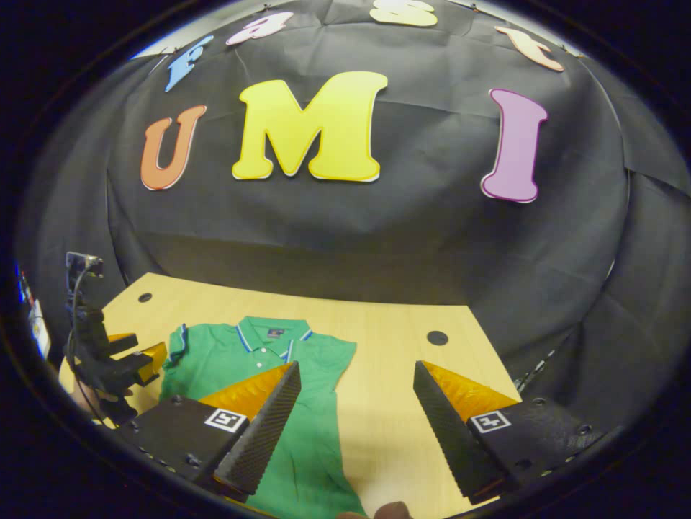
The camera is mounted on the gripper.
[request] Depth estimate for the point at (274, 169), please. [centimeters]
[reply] 45.2cm.
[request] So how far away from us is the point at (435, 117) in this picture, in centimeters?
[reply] Depth: 35.6cm.
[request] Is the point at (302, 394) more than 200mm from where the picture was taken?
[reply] Yes.
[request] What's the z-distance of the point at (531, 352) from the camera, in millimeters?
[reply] It's 494mm away.
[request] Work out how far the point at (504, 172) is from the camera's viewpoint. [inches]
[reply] About 14.3in from the camera.
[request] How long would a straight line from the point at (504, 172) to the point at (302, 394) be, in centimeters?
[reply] The distance is about 61.8cm.
